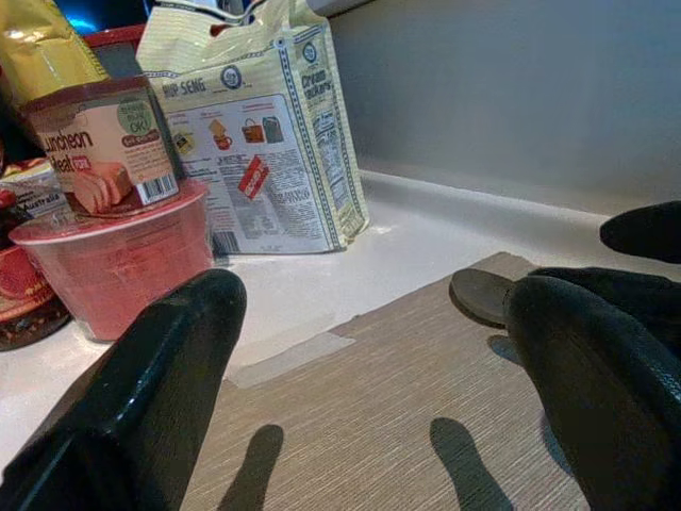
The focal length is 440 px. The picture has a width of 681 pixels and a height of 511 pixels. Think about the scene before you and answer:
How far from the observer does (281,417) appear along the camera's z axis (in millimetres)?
204

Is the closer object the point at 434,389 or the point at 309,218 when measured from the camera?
the point at 434,389

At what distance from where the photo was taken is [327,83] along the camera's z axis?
1.143ft

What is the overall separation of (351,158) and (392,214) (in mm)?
80

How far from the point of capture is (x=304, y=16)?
316mm

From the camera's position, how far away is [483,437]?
0.176m

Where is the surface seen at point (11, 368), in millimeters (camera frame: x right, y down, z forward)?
(-228, 81, 288)

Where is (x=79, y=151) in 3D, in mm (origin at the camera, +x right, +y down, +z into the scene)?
(-165, -61, 263)

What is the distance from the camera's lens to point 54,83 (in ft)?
1.090

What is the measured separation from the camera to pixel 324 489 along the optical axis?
16.6 centimetres

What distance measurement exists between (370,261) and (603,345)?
0.287 m

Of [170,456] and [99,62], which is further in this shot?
[99,62]

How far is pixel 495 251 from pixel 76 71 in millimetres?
358

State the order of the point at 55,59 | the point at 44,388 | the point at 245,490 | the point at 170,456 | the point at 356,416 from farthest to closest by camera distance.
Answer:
1. the point at 55,59
2. the point at 44,388
3. the point at 356,416
4. the point at 245,490
5. the point at 170,456

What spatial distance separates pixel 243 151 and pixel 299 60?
0.277ft

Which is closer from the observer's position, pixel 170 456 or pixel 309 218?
pixel 170 456

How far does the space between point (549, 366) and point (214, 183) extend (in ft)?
1.133

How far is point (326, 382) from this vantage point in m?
0.222

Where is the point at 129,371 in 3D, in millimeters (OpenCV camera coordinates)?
(-32, 18, 62)

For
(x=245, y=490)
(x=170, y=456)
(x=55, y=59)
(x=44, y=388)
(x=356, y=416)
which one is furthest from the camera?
(x=55, y=59)

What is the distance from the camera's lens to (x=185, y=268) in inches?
11.86

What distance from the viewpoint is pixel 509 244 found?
1.064 ft

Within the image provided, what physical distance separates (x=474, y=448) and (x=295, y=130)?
0.246 metres
